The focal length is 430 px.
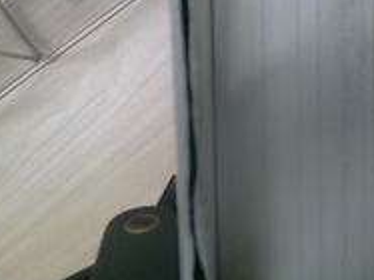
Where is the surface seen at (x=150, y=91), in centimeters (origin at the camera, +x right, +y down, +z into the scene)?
(-2.1, -3.1, 28.3)

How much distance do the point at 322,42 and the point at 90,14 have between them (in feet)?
0.809

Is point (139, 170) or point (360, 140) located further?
point (139, 170)

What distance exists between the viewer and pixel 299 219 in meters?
0.060

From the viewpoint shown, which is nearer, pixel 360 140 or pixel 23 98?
pixel 360 140

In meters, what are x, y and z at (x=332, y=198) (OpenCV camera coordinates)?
(0.020, 0.008, 0.059)

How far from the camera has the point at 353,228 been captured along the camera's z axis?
0.191ft

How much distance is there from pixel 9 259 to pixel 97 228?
0.193ft

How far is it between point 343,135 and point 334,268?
0.019m

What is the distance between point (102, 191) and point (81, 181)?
0.049 ft

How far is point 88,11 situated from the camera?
28.2cm

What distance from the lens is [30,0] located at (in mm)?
287

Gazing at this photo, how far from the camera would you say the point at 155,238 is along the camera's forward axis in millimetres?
75

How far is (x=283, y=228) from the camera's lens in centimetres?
6.1

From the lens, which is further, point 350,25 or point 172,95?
point 172,95

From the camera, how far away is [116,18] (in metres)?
0.280

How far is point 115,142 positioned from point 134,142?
12mm

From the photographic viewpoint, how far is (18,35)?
0.951 feet

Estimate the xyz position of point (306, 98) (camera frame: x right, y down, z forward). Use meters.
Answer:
(0.017, -0.006, 0.058)

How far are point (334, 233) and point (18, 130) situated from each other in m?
0.269

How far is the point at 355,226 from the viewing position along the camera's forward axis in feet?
0.191
